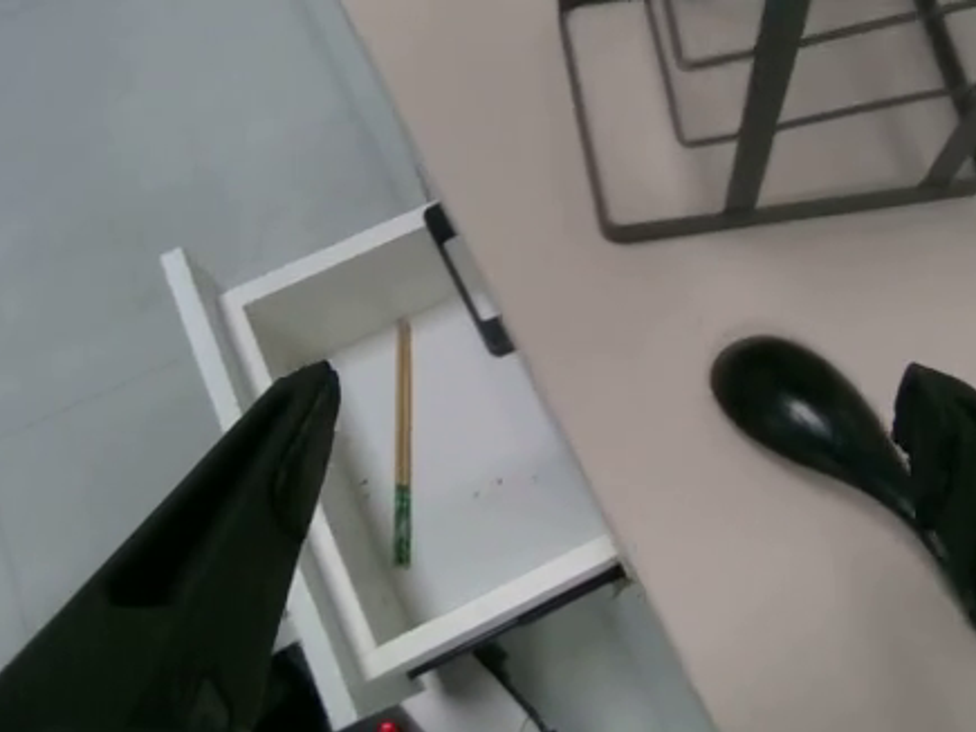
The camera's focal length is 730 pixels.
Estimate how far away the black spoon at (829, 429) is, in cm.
23.8
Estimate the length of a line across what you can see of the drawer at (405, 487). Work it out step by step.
Actual size ≈ 33.1 cm
Edge pixels: (300, 261), (475, 638)
Size in the image = √((475 − 300)² + (638 − 261)²) = 416 px
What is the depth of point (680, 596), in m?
0.243
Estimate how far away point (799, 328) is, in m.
0.270
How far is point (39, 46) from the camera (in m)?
1.262
